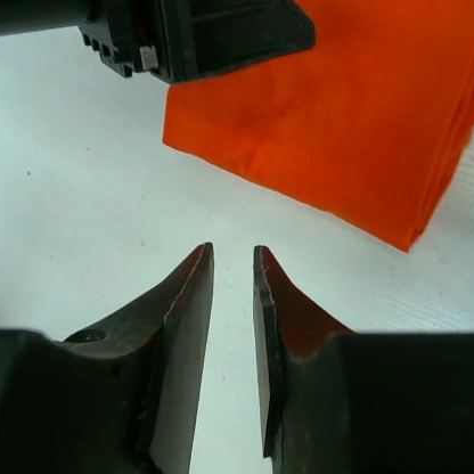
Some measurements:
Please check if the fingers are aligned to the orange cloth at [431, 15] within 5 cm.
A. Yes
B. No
B. No
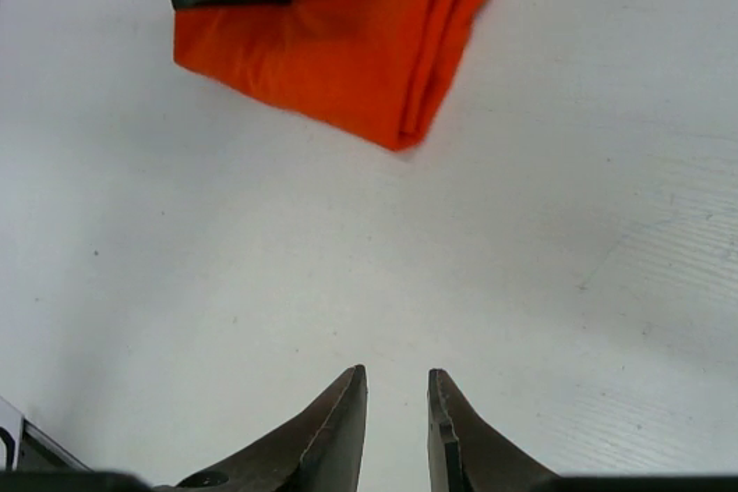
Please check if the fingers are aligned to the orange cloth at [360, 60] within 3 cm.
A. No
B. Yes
A. No
